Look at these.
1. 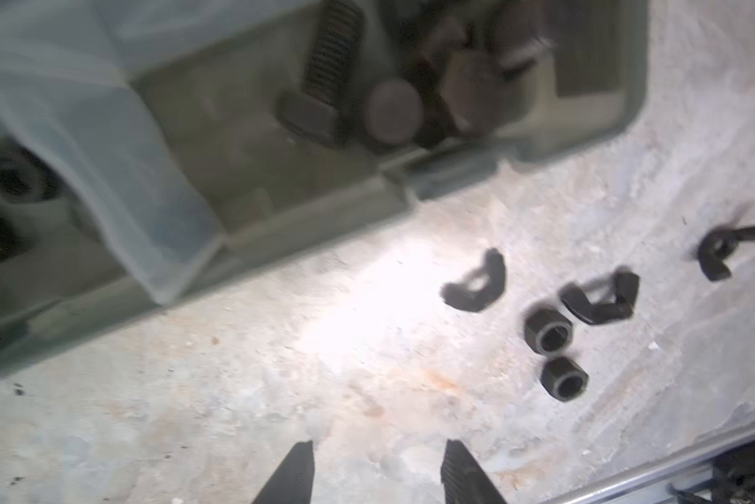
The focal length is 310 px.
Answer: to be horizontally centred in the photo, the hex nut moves left.
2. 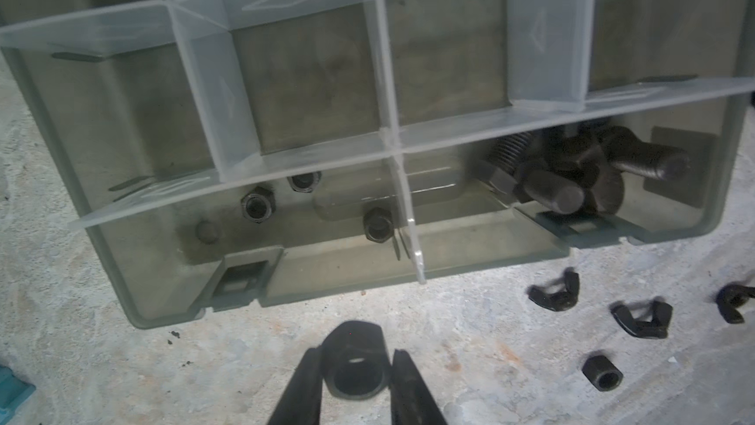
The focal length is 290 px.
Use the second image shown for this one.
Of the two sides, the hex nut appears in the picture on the left.
